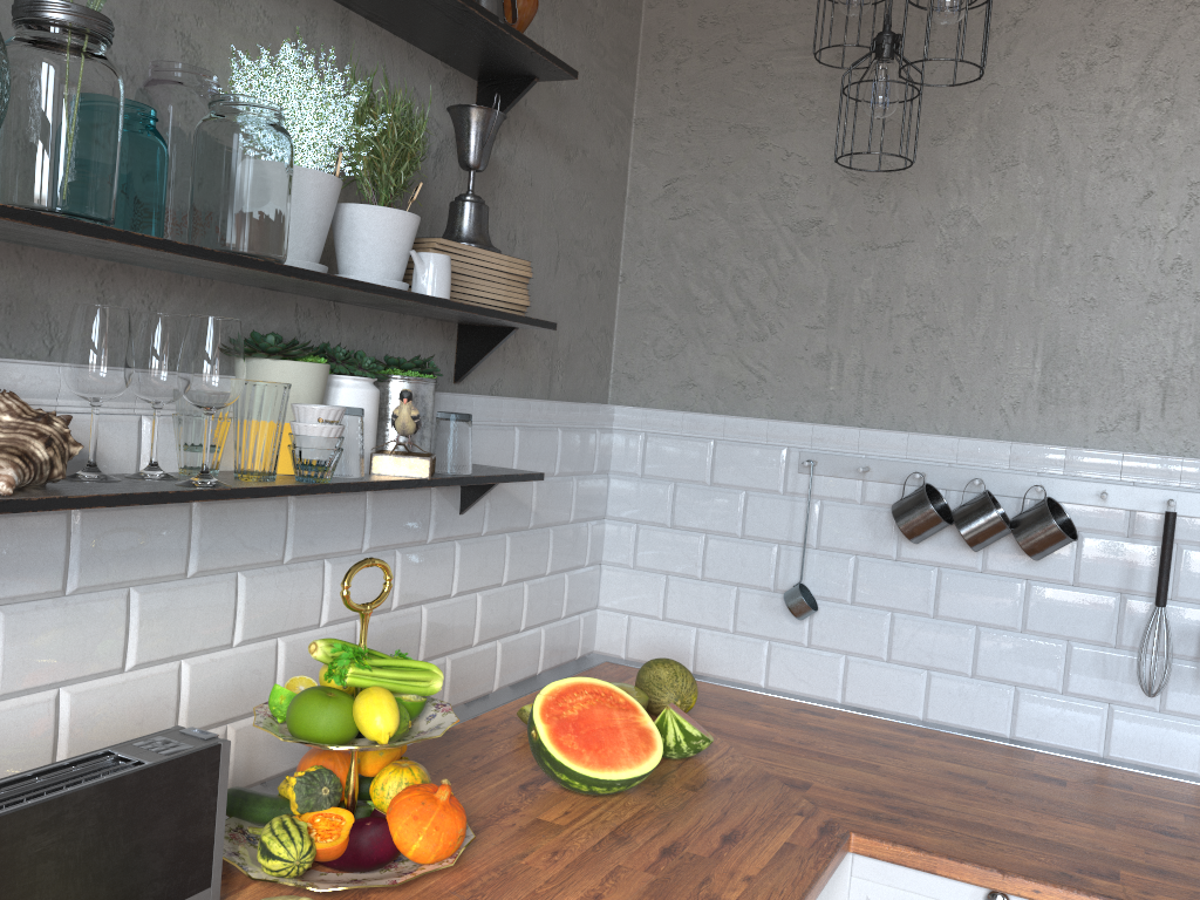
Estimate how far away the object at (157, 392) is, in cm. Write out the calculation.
Edge pixels: (162, 312), (146, 479)
True size ≈ 22.0 cm
Apparent size = √((162 - 146)² + (479 - 312)²) = 168 px
Focal length ≈ 1040 px
Distance = focal length × true size / apparent size = 1040 × 22.0 / 168 = 136.2 cm
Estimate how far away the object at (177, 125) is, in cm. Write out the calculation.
Edge pixels: (200, 67), (165, 238)
True size ≈ 24.5 cm
Apparent size = √((200 - 165)² + (238 - 67)²) = 175 px
Distance = focal length × true size / apparent size = 1040 × 24.5 / 175 = 145.6 cm
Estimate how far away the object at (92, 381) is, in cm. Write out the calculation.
Edge pixels: (96, 304), (96, 481)
True size ≈ 22.0 cm
Apparent size = 481 - 304 = 177 px
Distance = focal length × true size / apparent size = 1040 × 22.0 / 177 = 129.3 cm
